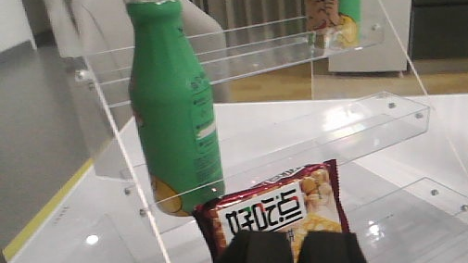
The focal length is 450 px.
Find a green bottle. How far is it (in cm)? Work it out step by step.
Position in the image: (170, 84)
Edge pixels: (130, 96), (206, 77)
Apparent size = √((206 - 130)² + (96 - 77)²) = 78 px
Real size ≈ 6.2 cm
Distance = focal length × real size / apparent size = 450 × 6.2 / 78 = 35.8 cm
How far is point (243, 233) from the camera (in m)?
0.112
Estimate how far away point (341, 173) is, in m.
0.669
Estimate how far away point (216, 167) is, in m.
0.406
